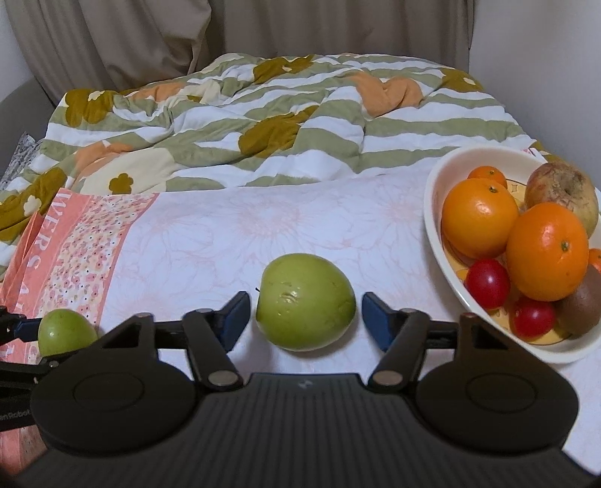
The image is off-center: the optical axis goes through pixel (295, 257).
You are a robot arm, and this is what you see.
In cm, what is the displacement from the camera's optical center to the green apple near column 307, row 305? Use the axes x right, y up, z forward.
(0.2, -3.4, 12.3)
